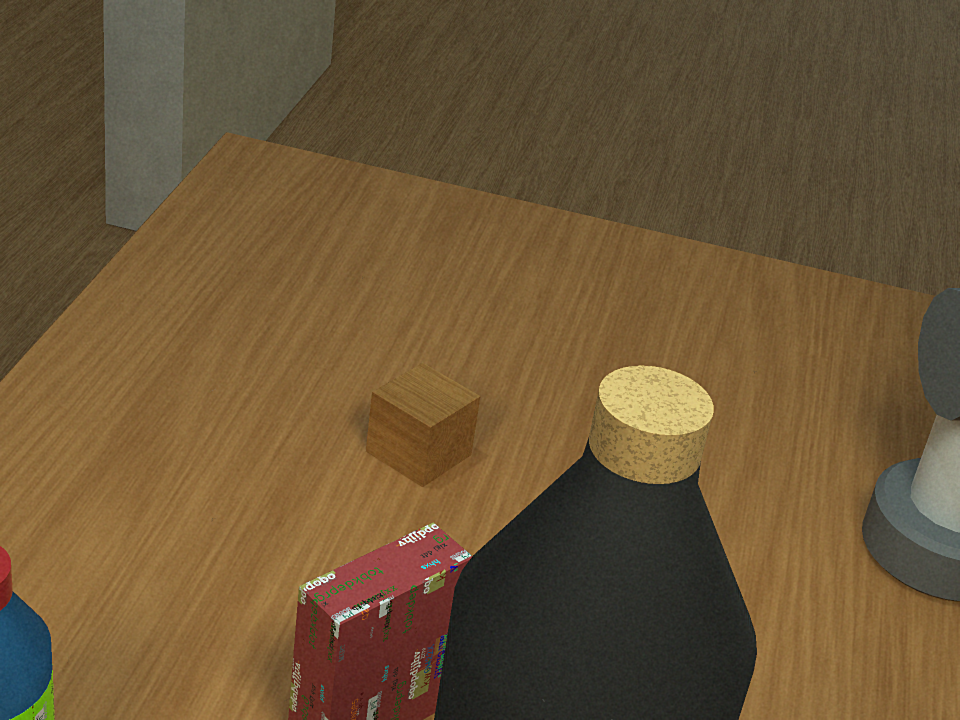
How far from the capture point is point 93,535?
0.79 m

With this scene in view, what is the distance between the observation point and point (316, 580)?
0.65 m

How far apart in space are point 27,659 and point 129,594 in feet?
0.58

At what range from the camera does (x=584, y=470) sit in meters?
0.42

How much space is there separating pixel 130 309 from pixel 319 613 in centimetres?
37.5

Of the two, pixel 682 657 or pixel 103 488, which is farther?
pixel 103 488

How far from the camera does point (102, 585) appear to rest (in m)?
0.77

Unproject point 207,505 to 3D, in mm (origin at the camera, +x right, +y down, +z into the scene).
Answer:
(-142, 76, 822)

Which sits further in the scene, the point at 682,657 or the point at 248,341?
the point at 248,341

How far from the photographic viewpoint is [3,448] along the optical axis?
33.04 inches

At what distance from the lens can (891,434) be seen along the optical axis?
37.52 inches

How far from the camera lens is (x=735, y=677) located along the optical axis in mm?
431

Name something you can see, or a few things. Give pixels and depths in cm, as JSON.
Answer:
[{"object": "box", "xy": [376, 632], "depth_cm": 65.5}]

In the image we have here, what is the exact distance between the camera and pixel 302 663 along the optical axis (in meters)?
0.67

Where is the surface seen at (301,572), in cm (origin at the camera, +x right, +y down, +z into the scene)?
(-8.9, 10.6, 78.9)

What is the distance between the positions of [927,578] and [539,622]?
0.47 metres

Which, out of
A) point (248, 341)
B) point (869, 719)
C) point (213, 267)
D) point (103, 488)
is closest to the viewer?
point (869, 719)

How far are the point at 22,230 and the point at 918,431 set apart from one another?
76.51 inches
